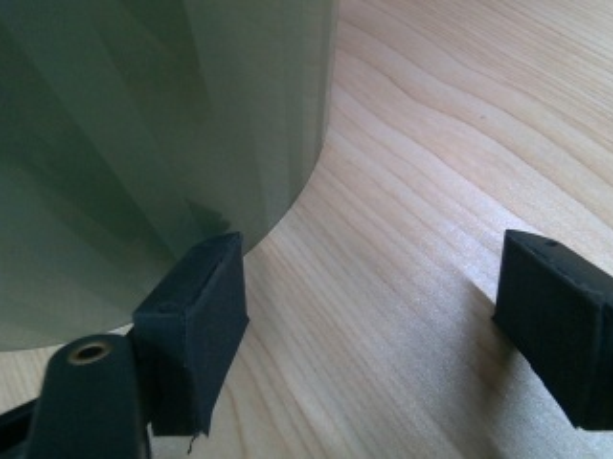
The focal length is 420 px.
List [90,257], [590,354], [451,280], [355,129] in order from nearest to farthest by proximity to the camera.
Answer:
[590,354] < [90,257] < [451,280] < [355,129]

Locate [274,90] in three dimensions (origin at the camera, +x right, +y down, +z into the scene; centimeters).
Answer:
(-0.6, -2.9, 8.7)

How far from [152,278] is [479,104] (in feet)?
0.389

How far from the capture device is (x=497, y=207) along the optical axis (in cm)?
11.9

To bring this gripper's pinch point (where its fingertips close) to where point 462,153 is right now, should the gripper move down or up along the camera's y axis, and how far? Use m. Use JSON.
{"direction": "up", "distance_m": 0.033}

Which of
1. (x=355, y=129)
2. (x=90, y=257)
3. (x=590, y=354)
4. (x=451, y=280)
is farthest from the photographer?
(x=355, y=129)

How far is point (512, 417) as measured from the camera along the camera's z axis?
9.1cm

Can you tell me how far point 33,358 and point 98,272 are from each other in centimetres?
3.4

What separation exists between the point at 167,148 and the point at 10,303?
4.7 centimetres

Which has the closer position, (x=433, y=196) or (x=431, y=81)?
(x=433, y=196)

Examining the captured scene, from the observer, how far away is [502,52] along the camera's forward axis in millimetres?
153

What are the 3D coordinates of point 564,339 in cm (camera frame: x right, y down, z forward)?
(4.5, 1.9, 6.8)

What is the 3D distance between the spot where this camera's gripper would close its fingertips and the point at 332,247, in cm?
1.1

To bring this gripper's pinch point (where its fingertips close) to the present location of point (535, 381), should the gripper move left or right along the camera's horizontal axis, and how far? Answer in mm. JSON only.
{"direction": "right", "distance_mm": 37}

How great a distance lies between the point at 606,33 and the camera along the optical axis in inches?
6.12

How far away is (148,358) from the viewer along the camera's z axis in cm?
6.4

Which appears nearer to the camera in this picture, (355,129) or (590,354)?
(590,354)

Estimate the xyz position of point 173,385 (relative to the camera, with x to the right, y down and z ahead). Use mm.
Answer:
(-20, 24, 64)

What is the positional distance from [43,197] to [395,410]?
8.2 cm

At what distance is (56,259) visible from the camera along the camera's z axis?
0.081 metres

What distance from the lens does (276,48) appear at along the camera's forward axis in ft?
0.263

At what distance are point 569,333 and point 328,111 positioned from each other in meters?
0.095

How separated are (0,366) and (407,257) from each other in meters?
0.107

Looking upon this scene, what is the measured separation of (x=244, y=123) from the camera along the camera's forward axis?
8.6 centimetres

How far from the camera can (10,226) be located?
71mm

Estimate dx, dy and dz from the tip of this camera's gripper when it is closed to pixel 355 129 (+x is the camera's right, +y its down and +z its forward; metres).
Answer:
(0.000, -0.042, 0.026)
